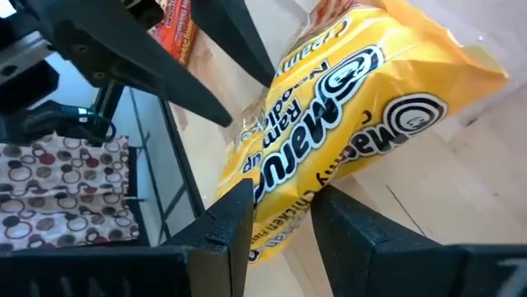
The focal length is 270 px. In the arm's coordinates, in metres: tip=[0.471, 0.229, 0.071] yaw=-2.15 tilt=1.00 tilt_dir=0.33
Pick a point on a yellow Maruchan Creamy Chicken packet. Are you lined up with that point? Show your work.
Yellow Maruchan Creamy Chicken packet: pixel (377, 73)
Spot straight below the gripper: (286, 191)
Offset right in the picture ≈ 0.047 m
Offset up in the picture ≈ 0.031 m
Picture right, in the arm's axes = (cos(yaw), sin(yaw)) = (cos(-2.15), sin(-2.15)) = (-0.547, -0.837)
Picture up, in the arm's axes = (-sin(yaw), cos(yaw)) = (0.837, -0.547)
Move = offset right * picture right + offset up * picture up = 0.047 * (-0.547, -0.837) + 0.031 * (0.837, -0.547) = (0.000, -0.056) m
New position = tip + move = (0.471, 0.229) + (0.000, -0.056) = (0.471, 0.173) m
Distance to move = sqrt(0.000^2 + (-0.056)^2) = 0.056 m
Lined up (within 0.02 m)? 0.056 >= 0.02, so no
